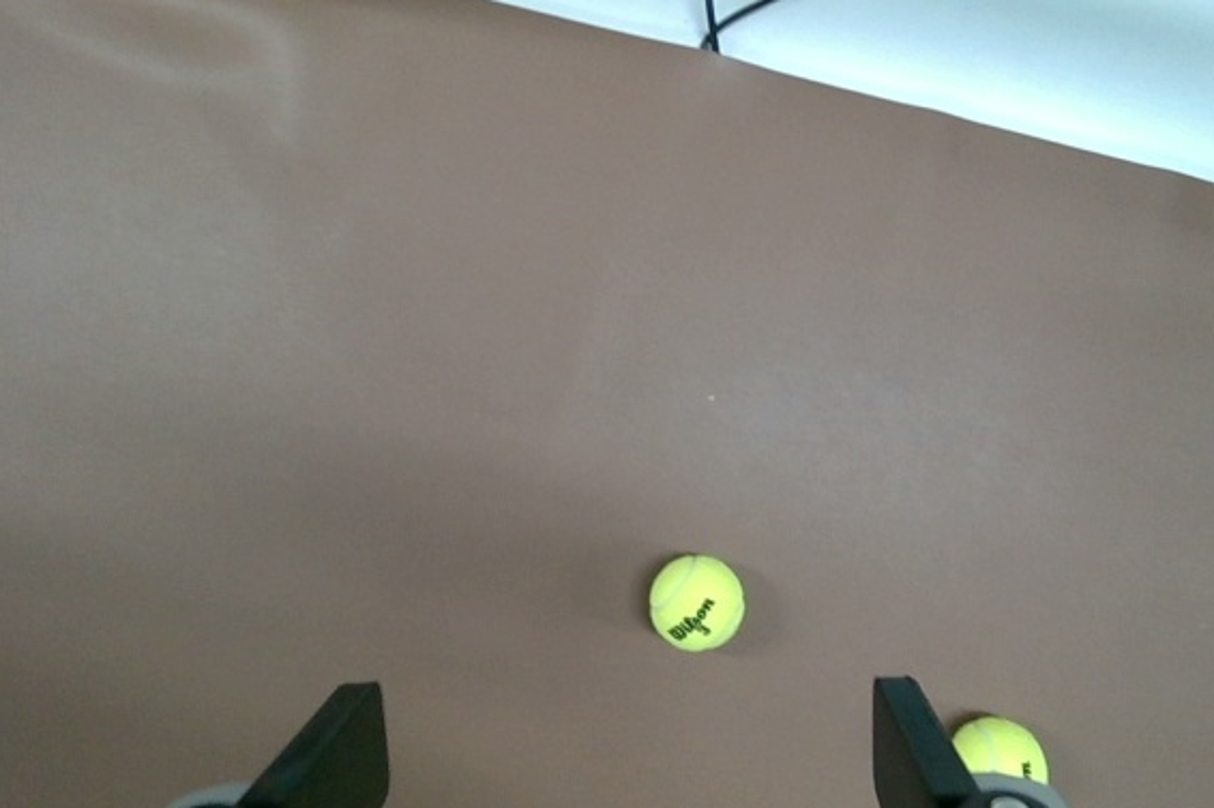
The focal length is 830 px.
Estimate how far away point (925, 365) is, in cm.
65.1
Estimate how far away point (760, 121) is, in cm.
66.6
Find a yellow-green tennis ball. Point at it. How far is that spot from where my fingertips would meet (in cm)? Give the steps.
Where the fingertips would meet: at (630, 695), depth: about 16.4 cm
Yellow-green tennis ball: at (696, 592), depth: about 59.6 cm
Forward = object depth - fingertip depth = 59.6 - 16.4 = 43.2 cm
Right of the fingertips: about 1.9 cm
Down from the fingertips: about 8.3 cm
Total distance = sqrt(forward^2 + right^2 + down^2) = sqrt(43.2^2 + 1.9^2 + 8.3^2) = 44.0 cm
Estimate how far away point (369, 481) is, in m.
0.650
